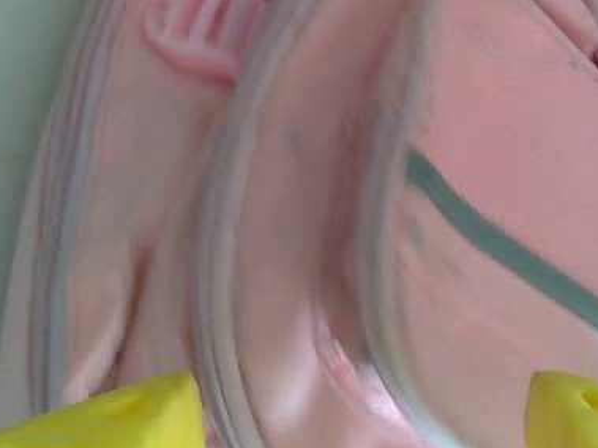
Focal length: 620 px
Point (365, 199) — depth, in cm? Answer: 15.3
Can you tell how far point (54, 439) is from the camera, in cm? Answer: 7.8
point (379, 303) further than 26 cm from cam Answer: No.
Where along the depth axis is point (464, 390), counting from the camera, in cm? Answer: 15.4
How far off is point (447, 196) from whoever took this picture, in cm? Answer: 16.4
Give the 3D distance separating point (464, 390) and point (54, 439). Measure in cm. Answer: 10.5
Along the viewing direction, how far away is point (404, 262), in cm? Answer: 15.1
From this vantage point, how far off is point (491, 145), in cm? Answer: 18.1
